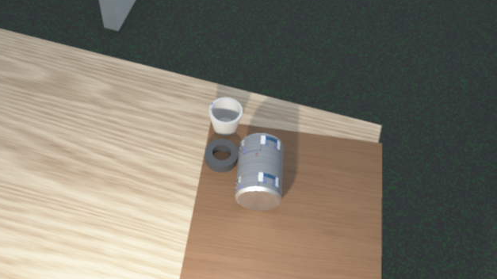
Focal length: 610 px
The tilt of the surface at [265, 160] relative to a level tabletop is 11 deg.
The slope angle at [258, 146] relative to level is 10 deg.
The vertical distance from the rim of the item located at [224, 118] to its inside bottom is 4.3 cm.
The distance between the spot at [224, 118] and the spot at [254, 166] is 16.8 cm.
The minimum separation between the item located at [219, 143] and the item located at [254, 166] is 0.5 cm.
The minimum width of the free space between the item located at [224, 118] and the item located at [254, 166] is 3.8 cm.
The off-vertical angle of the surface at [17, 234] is 90 deg.
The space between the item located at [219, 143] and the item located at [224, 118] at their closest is 1.6 cm.
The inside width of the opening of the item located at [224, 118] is 5.0 cm.
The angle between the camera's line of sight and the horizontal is 55 deg.
